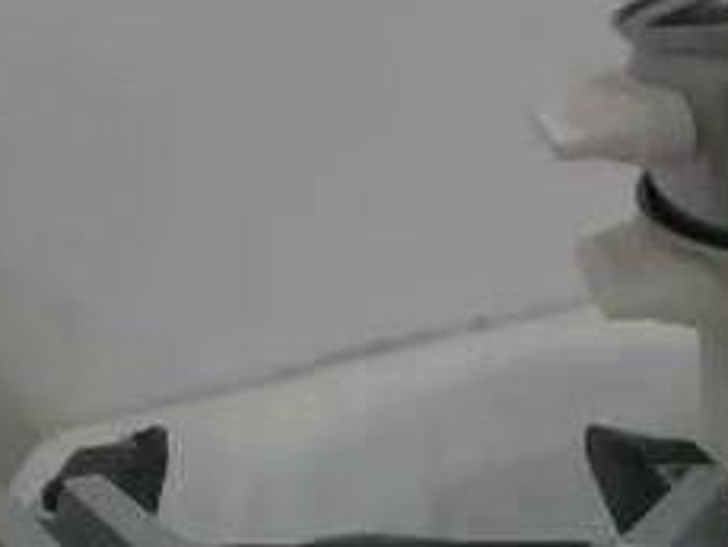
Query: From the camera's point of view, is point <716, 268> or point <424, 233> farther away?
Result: point <424, 233>
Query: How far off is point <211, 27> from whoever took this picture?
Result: about 67.1 cm
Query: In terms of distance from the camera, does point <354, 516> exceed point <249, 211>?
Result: nope
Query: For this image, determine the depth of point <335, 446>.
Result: about 61.4 cm
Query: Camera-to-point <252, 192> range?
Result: about 70.4 cm
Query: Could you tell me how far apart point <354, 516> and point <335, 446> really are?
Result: about 8.3 cm
